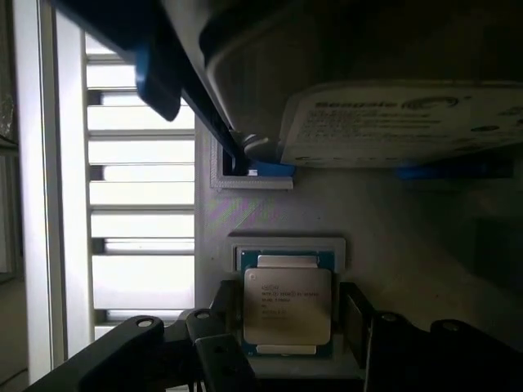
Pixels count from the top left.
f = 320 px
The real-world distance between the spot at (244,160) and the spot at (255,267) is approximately 2.0 inches.
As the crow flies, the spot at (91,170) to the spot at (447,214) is 7.5 inches.
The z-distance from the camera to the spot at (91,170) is 6.9 inches.
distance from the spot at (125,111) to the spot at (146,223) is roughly 2.4 inches
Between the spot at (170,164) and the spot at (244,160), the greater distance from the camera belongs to the spot at (170,164).
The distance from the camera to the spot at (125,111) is 6.8 inches.
